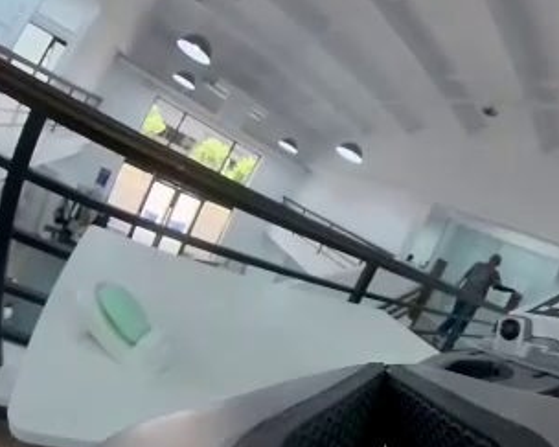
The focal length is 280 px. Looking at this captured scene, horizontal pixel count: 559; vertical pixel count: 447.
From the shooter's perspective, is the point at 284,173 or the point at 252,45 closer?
the point at 252,45

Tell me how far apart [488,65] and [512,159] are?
166.9 centimetres

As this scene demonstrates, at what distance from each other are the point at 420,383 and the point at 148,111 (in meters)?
7.621

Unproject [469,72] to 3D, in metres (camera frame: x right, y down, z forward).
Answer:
(2.486, -2.199, 2.978)

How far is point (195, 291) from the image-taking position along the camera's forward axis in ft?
2.374

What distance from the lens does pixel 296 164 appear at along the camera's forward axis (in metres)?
7.173

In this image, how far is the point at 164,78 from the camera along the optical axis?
630.1cm

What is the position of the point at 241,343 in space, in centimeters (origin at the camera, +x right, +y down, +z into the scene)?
(-9.0, 25.4, 59.3)

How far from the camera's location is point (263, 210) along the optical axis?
103.9cm

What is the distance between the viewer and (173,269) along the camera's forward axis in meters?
0.778

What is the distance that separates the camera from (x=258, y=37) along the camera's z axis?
4660mm

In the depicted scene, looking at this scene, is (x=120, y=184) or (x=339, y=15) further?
(x=120, y=184)

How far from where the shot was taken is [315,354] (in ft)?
2.214

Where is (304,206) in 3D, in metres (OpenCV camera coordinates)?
(0.592, -0.408, 6.881)

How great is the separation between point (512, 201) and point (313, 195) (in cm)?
447.3

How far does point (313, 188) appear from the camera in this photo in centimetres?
687.6

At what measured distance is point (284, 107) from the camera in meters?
6.475

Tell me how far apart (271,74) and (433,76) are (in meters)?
3.317

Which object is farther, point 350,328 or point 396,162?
point 396,162

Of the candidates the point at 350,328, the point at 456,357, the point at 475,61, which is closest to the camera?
the point at 456,357

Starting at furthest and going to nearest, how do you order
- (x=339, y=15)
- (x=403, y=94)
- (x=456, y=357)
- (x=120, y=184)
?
(x=120, y=184), (x=403, y=94), (x=339, y=15), (x=456, y=357)

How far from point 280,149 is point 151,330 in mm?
7055

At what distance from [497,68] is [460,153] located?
1861 mm
